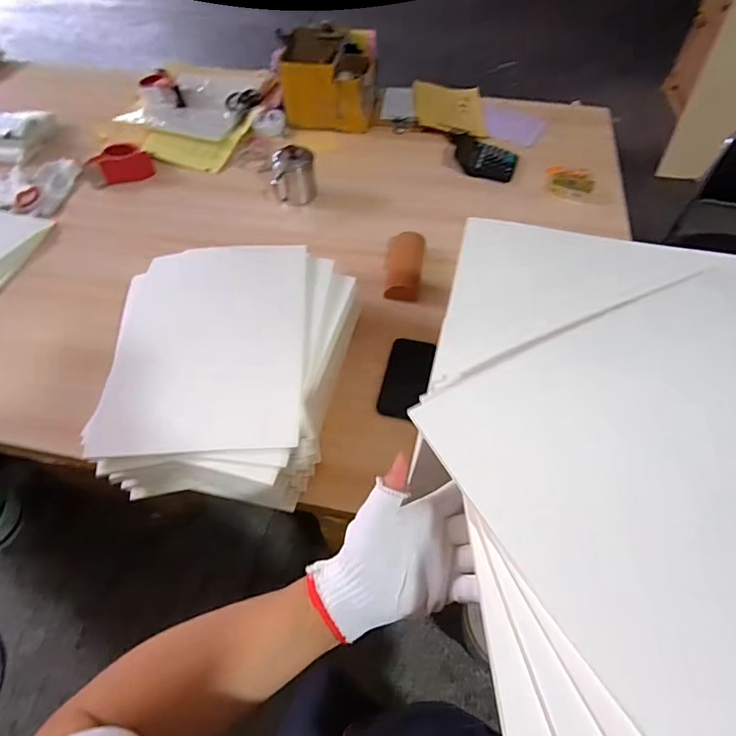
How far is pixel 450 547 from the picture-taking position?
1.252 feet

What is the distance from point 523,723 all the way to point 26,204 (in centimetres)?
130.5

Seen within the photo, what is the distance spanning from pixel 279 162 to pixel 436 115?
501mm

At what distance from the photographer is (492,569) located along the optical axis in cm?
32.0

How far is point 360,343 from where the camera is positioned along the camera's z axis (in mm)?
831

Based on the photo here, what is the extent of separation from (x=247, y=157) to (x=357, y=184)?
0.292 m

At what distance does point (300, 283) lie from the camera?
2.461ft

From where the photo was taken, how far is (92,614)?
149.3cm

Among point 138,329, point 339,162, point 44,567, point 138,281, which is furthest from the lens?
point 44,567

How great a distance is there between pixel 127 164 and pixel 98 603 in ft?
4.410

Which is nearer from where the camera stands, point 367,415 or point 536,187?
point 367,415

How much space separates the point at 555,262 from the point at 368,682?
3.512 ft

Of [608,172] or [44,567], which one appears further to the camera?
[44,567]

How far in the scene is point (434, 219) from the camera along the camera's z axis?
1.093 metres

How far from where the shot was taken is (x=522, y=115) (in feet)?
4.148

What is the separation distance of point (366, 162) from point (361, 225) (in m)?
0.186

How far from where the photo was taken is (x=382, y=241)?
110.8cm

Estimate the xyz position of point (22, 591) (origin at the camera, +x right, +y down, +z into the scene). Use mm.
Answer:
(-1048, 680, 1437)

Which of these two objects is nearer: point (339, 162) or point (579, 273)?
point (579, 273)

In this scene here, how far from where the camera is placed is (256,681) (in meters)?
0.346

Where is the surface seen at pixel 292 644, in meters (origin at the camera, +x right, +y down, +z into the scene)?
(-0.058, 0.213, 0.364)

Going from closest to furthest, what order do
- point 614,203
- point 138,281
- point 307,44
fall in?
point 138,281 → point 614,203 → point 307,44

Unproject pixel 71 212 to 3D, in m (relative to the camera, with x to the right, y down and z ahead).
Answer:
(-0.671, -0.352, 1.071)
